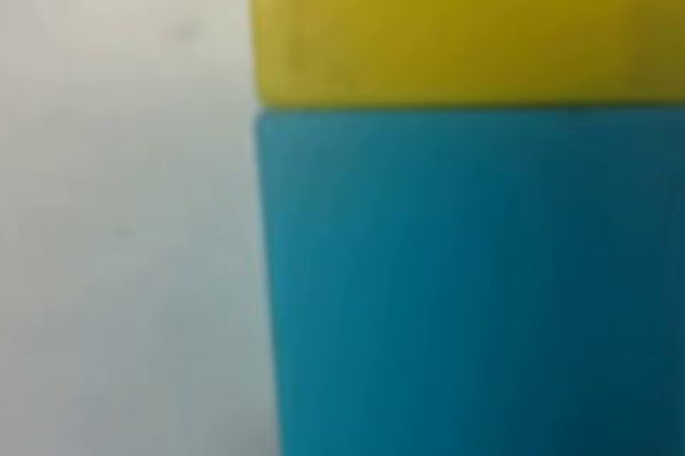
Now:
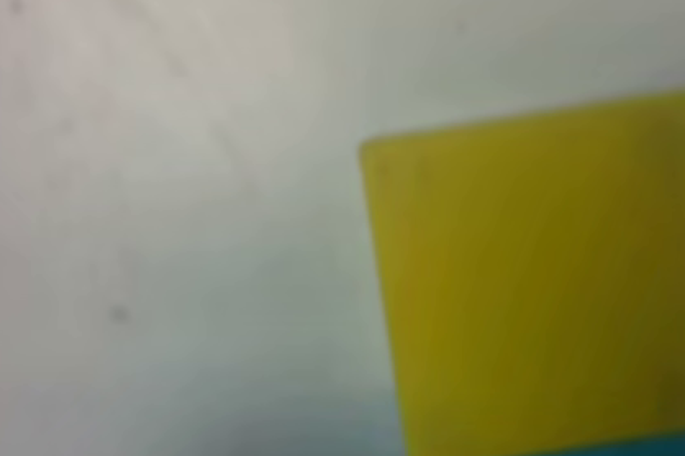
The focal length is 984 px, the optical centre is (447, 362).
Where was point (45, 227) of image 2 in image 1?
out of view
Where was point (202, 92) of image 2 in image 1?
out of view
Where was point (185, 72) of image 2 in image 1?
out of view
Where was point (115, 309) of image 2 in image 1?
out of view
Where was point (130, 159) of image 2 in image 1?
out of view
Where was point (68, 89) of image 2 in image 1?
out of view
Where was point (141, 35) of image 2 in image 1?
out of view
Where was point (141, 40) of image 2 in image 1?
out of view
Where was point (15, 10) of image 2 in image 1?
out of view
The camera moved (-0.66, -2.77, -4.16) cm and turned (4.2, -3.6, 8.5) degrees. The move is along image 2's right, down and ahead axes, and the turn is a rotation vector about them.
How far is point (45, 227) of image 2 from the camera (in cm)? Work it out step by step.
In image 1: out of view, so can't triangulate
Depth by eye ≈ 14.9 cm
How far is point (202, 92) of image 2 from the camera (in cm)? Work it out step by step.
In image 1: out of view, so can't triangulate
Depth by eye ≈ 14.7 cm
